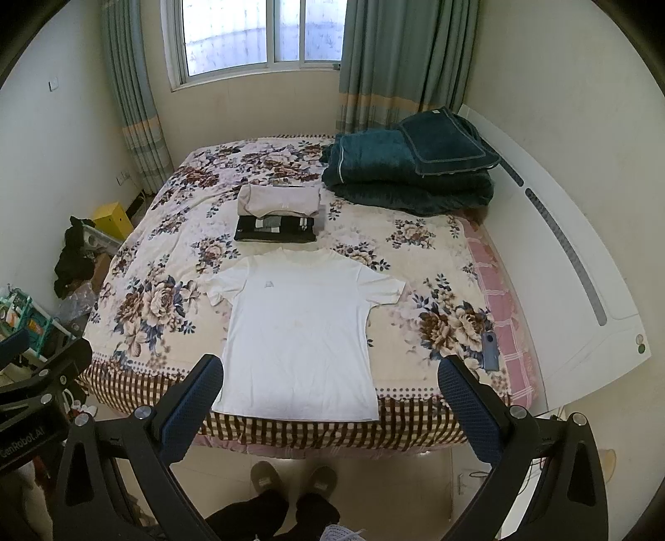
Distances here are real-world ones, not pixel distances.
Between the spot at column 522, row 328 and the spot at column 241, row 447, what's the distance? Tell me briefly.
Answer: 43 in
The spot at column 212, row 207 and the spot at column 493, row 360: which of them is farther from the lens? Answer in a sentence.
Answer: The spot at column 212, row 207 lies farther out.
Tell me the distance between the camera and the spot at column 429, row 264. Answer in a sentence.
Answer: It's 37 in away.
